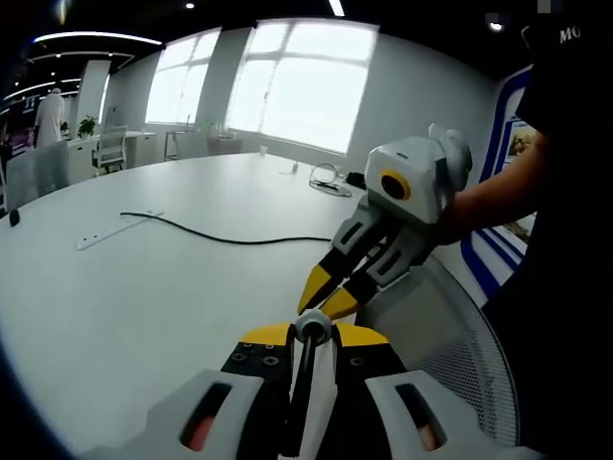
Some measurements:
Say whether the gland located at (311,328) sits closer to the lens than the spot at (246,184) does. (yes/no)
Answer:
yes
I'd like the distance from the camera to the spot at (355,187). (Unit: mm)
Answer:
The depth is 1508mm.
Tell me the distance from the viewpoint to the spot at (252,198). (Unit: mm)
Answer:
801mm or so.
